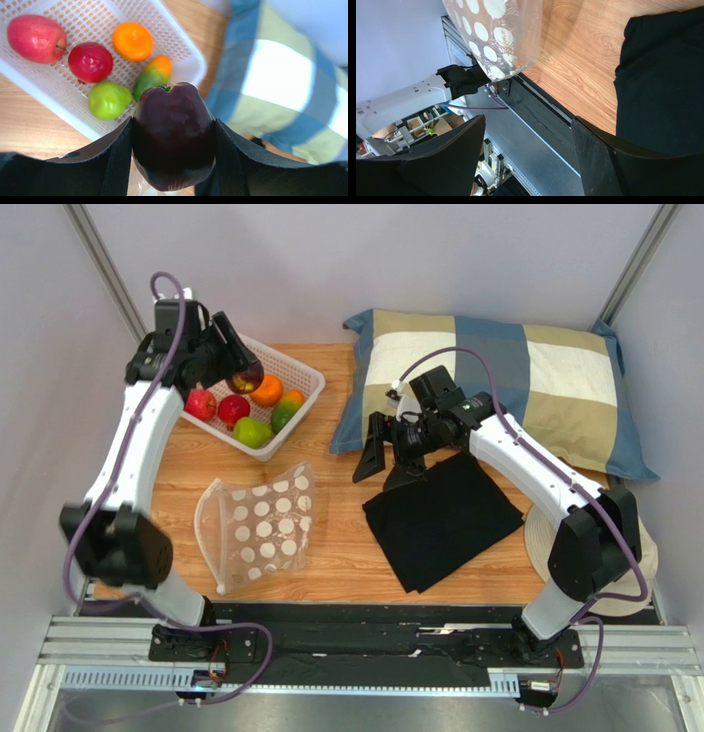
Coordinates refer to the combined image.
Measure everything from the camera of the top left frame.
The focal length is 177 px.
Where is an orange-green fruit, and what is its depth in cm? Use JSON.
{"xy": [153, 75], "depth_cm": 37.4}
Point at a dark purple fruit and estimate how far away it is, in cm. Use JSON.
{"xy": [174, 134], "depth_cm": 11.7}
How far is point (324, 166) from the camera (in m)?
0.041
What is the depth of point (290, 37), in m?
0.434
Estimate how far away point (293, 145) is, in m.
0.569
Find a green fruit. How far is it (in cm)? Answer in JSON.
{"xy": [108, 99], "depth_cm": 32.2}
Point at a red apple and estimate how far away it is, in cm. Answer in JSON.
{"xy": [36, 38], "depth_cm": 27.0}
